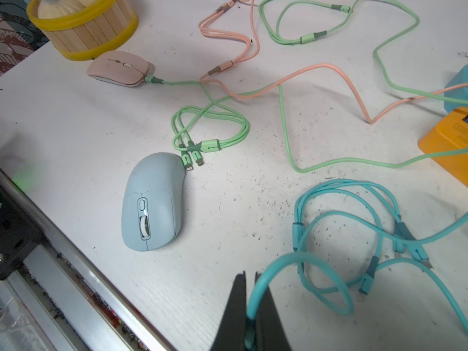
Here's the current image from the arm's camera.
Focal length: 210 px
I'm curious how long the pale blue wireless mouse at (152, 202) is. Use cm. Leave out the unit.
10.1

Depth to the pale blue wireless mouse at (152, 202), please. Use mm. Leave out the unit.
207

